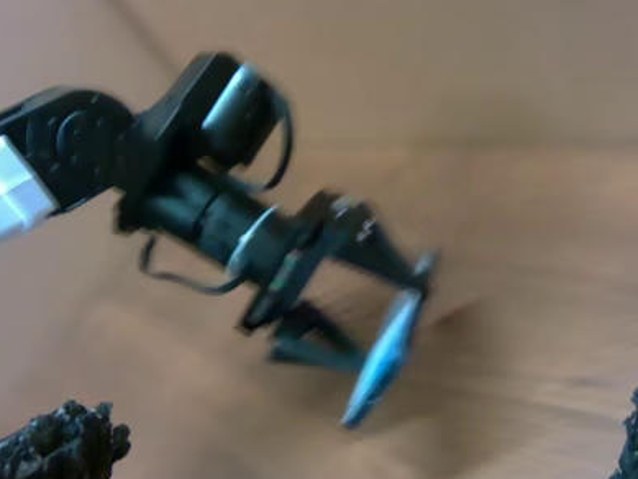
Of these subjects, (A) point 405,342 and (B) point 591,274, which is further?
(B) point 591,274

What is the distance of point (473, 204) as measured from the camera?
1.921ft

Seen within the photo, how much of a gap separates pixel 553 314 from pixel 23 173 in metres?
0.40

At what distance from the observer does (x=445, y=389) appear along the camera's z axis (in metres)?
0.46

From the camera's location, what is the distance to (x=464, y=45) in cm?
53.6

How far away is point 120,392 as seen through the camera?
2.510 ft

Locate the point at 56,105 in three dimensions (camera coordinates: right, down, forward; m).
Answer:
(-0.142, -0.073, 0.303)

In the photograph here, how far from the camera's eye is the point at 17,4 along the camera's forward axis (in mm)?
857

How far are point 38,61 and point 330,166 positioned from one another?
49.8 centimetres

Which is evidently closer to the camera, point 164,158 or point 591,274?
point 164,158

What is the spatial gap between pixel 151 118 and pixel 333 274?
1.153ft

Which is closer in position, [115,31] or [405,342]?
[405,342]

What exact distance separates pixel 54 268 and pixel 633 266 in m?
0.87

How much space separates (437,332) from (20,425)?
0.70 meters

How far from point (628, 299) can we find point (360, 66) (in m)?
0.42

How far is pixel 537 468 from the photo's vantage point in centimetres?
37.2

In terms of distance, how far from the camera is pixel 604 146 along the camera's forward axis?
1.714 feet

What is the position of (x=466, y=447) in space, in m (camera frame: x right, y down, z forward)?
(0.118, 0.166, 0.415)

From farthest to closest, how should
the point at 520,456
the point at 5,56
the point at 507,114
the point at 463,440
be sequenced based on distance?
the point at 5,56, the point at 507,114, the point at 463,440, the point at 520,456

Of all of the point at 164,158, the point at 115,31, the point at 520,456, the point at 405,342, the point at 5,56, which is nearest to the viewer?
the point at 405,342

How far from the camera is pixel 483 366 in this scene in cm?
45.1

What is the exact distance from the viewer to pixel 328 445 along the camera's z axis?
19.61 inches

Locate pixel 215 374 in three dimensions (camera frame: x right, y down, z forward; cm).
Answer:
(-12.4, 16.5, 66.5)
